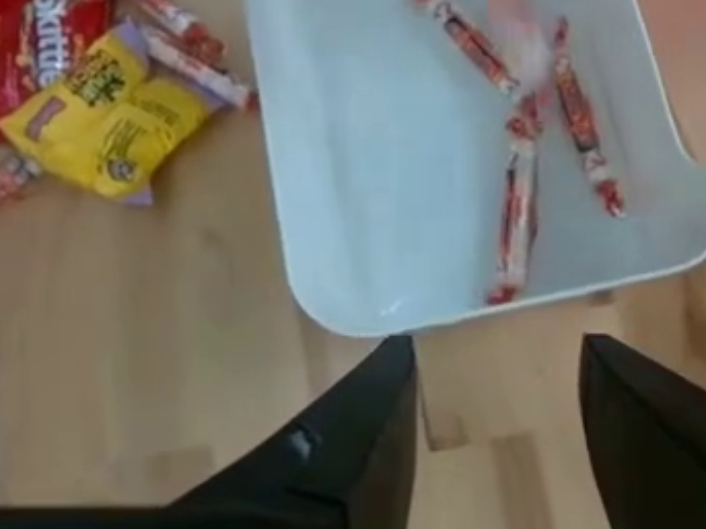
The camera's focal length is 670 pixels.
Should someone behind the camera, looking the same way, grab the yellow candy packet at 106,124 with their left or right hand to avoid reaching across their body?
Left
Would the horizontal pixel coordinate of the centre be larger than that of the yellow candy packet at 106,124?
Yes
